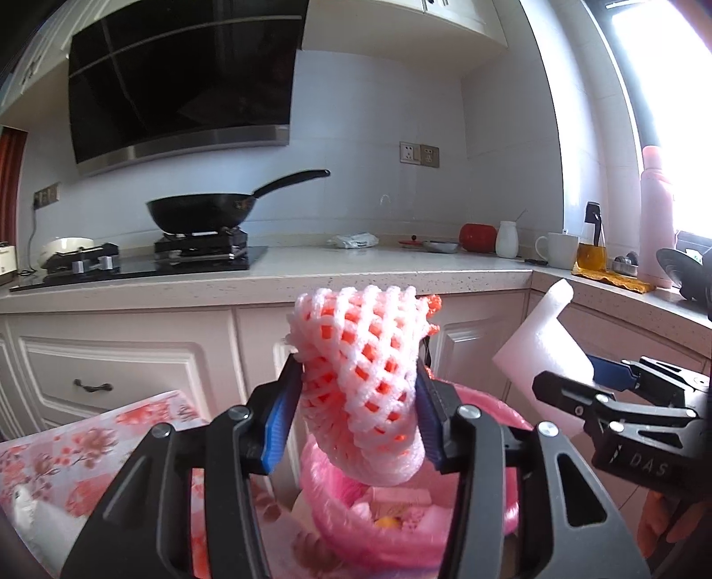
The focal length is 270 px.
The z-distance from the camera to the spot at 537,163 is 651 mm.
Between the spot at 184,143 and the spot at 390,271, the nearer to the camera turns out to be the spot at 390,271.
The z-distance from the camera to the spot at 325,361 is 111 mm.
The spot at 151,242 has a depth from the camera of 802 mm.
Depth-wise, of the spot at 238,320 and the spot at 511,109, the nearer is the spot at 238,320.
